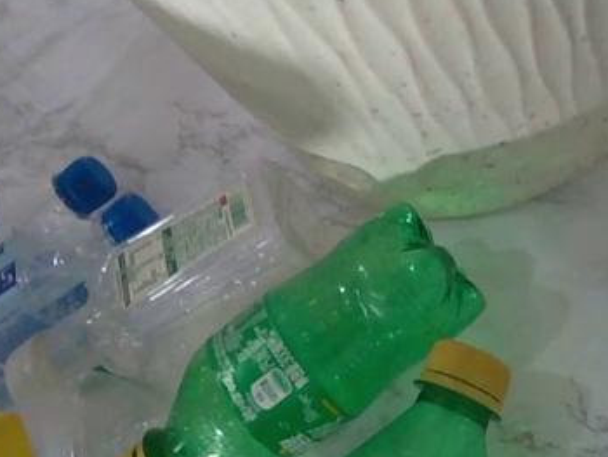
> From the camera's view, is the claim 'the yellow cap @ (459, 367) is not right of the Sprite bottle @ (308, 357)' mistaken?
yes
> Does moving the yellow cap @ (459, 367) a short way to the left in the image take it farther from the Sprite bottle @ (308, 357)?
no
